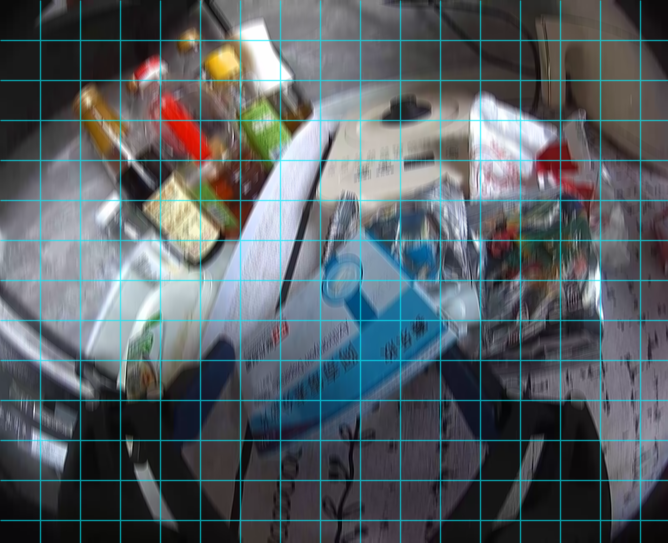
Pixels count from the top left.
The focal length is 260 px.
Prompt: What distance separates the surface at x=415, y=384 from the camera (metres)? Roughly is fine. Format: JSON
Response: {"answer_m": 0.11}

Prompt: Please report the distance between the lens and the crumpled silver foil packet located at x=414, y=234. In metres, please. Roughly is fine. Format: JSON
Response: {"answer_m": 0.11}

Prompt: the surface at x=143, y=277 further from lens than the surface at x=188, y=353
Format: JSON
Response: {"answer": true}

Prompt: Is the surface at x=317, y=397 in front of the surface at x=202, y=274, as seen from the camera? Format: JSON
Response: {"answer": true}

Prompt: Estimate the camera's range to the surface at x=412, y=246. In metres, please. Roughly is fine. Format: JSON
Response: {"answer_m": 0.11}

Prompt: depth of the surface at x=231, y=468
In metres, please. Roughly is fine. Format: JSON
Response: {"answer_m": 0.11}

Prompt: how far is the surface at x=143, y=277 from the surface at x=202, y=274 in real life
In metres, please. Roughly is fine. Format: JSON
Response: {"answer_m": 0.13}

